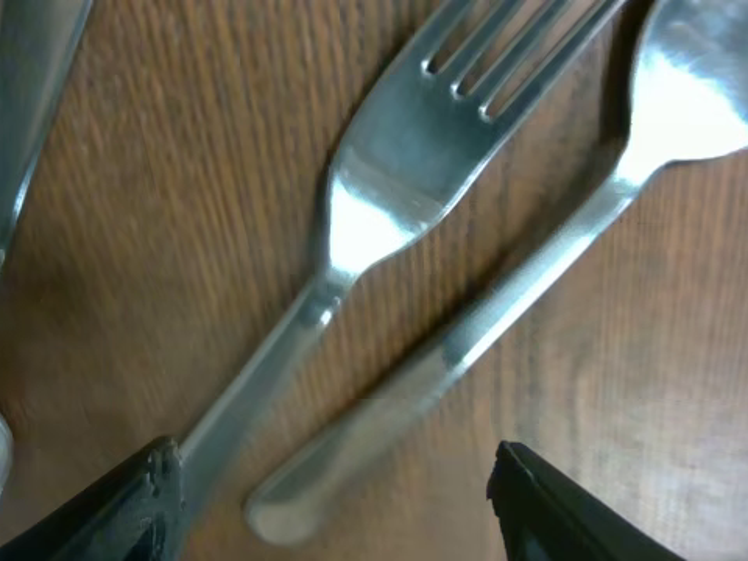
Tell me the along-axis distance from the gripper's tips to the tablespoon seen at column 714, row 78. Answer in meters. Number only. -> 0.028
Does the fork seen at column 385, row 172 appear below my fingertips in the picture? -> no
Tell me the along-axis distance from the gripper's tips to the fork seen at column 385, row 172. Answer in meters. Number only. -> 0.027
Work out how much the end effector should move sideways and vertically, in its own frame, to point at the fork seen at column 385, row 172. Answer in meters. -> right 0.010 and up 0.049
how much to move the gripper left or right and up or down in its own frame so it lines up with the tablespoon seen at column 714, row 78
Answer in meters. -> right 0.070 and up 0.066
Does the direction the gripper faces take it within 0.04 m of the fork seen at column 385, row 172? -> no
